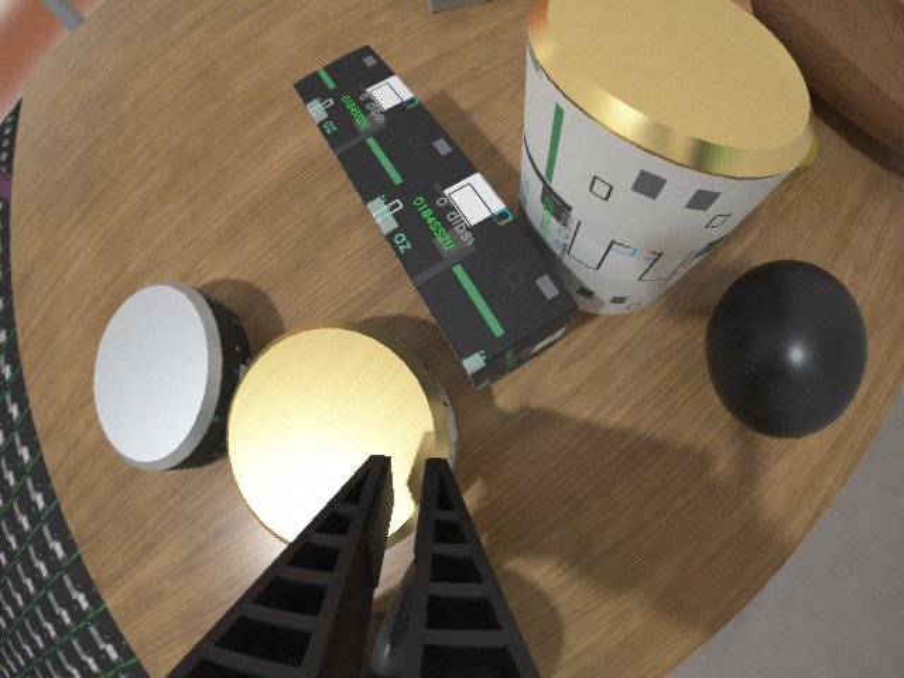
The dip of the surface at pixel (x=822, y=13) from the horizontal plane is 27 degrees.
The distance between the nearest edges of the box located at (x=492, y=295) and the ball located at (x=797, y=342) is 2.2 inches.
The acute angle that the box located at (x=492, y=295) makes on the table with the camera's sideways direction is 59 degrees.
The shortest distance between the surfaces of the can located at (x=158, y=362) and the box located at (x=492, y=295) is 3.0 inches.
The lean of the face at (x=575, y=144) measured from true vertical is 0 degrees.
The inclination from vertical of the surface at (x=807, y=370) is 54 degrees.
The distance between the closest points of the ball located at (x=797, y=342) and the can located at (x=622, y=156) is 0.6 inches.
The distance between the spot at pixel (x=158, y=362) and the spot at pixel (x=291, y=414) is 2.7 inches.
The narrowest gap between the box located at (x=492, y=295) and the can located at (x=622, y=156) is 0.3 inches.
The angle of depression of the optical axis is 76 degrees.
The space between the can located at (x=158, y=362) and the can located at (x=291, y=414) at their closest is 0.3 inches.
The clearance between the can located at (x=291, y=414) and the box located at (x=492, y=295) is 0.4 inches.
